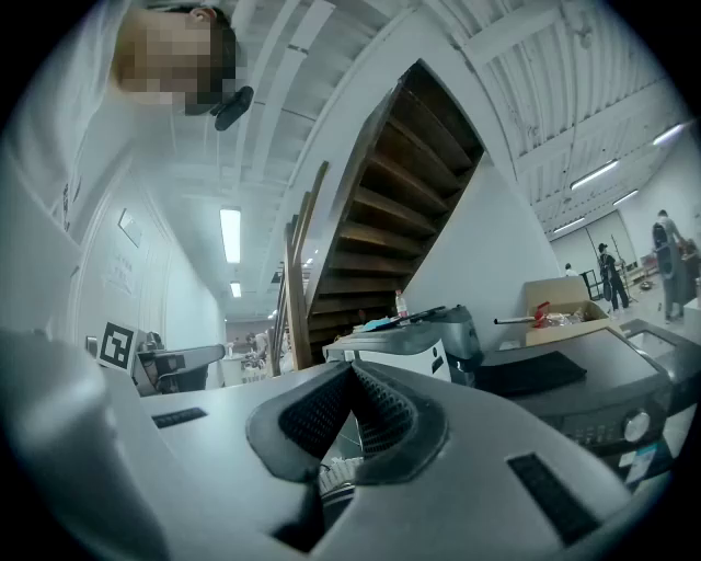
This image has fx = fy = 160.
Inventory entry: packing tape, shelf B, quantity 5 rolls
As seen in the photo, which lies farther from the camera: the wooden staircase located at (383,207) or the point at (273,238)?
the point at (273,238)

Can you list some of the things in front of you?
I can see a cardboard box, a plastic bottle, a black-and-white square marker, a machine with a round knob, and some people.

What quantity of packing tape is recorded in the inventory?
5 rolls

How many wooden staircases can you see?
Just one.

Find the distance between the point at (253,152) and the wooden staircase located at (383,207).
104 cm

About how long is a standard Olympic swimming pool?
50 metres

Estimate how far the point at (273,238) lies from the point at (336,204) in the physical scene.
147 cm

For the point at (206,247) and the point at (336,204), how much farther from the camera is the first?
84 cm

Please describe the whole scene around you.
I'm in a large white-walled workshop or warehouse-like room with a ribbed ceiling and long strip lights. Wooden stairs rise in the middle, with grey machines and an open box nearby. A person is close by at the upper left, and others are standing in the background on the right.

